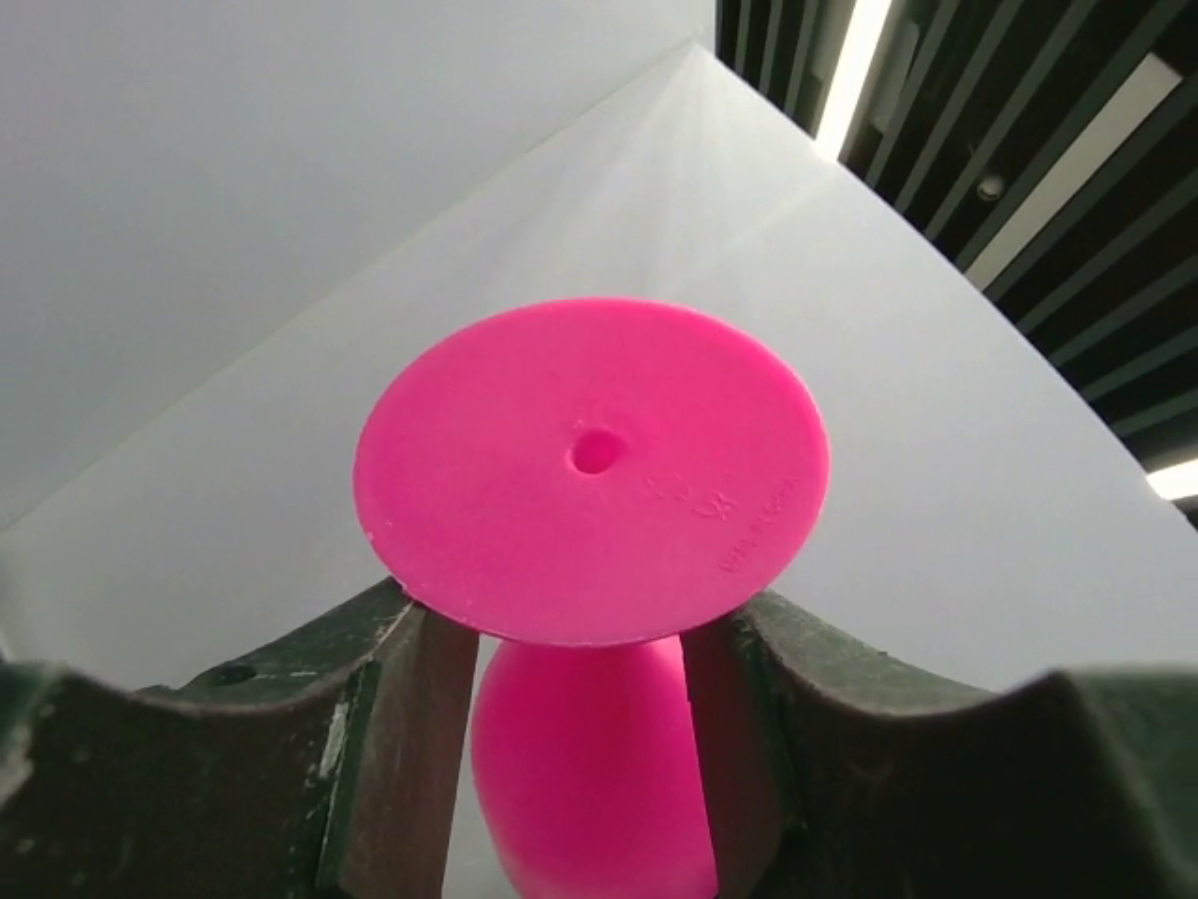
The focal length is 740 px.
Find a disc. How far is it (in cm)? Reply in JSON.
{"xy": [588, 472], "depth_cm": 11.2}
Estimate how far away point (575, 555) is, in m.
0.099
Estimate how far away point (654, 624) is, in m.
0.092
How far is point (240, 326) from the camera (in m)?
0.763
